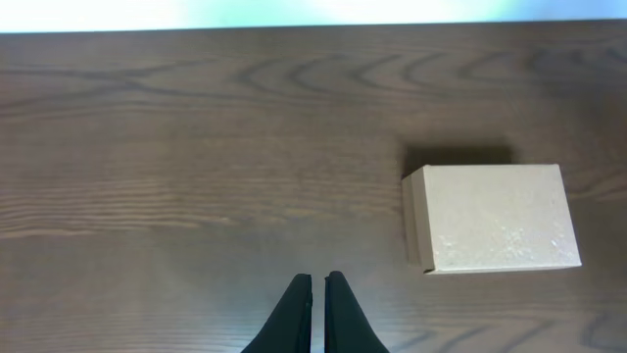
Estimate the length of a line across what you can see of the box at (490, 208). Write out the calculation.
Physical size: about 13.7 cm
Edges: (489, 165), (493, 270)
Size in pixels = sqrt((493 - 489)^2 + (270 - 165)^2) = 105 px
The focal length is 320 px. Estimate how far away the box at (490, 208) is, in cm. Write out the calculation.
Depth = focal length * physical size / size in pixels = 320 * 13.7 / 105 = 41.8 cm
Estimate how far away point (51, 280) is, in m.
0.46
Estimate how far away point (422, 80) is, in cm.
56.9
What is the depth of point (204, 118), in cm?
53.2
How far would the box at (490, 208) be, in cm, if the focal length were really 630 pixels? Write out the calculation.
Depth = focal length * physical size / size in pixels = 630 * 13.7 / 105 = 82.2 cm
